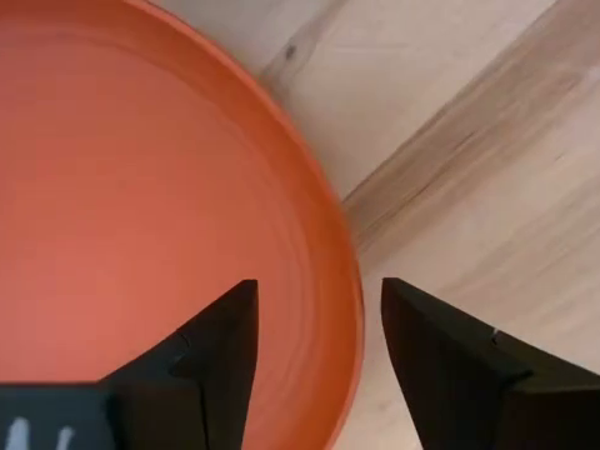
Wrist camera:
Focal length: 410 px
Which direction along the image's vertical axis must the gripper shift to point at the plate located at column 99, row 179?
up

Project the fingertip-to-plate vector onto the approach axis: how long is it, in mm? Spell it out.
forty-six millimetres

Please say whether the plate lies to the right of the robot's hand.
no

